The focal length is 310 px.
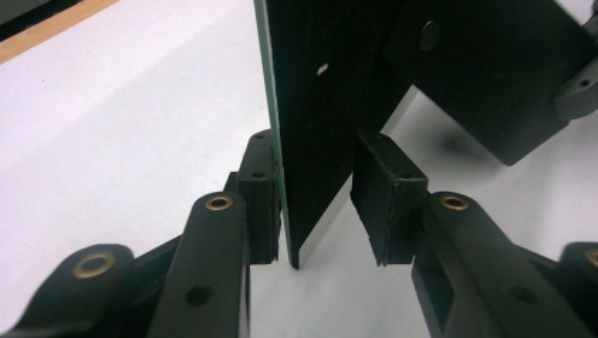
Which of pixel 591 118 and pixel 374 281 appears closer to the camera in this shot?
pixel 374 281

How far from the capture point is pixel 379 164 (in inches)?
3.41

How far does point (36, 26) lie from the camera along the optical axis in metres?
0.32

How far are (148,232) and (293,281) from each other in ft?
0.26

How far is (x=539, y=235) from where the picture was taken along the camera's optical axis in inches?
5.69

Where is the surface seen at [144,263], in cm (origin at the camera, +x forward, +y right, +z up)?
(6.4, -3.3, -2.0)

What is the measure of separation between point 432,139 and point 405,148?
0.02 metres

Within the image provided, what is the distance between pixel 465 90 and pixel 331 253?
3.75 inches

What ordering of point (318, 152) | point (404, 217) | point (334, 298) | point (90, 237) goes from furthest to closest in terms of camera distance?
point (90, 237), point (334, 298), point (318, 152), point (404, 217)

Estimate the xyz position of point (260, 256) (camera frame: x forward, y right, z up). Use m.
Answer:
(0.085, -0.011, -0.024)

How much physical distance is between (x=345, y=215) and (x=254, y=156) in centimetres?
8.0

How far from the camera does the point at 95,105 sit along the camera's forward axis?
0.22m

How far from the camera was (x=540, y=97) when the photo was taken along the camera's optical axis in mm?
143

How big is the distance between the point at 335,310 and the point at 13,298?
0.15m

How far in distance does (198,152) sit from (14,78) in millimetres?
192

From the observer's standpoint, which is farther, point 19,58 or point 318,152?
point 19,58

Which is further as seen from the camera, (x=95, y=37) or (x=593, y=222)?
(x=95, y=37)

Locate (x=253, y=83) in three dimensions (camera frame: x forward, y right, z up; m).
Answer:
(0.223, -0.033, 0.063)

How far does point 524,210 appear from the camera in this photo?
0.499 feet

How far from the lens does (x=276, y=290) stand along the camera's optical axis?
13.8 cm

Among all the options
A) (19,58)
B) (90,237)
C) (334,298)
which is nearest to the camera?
(334,298)

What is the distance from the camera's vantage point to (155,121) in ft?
0.68

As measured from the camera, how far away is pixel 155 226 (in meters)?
0.16
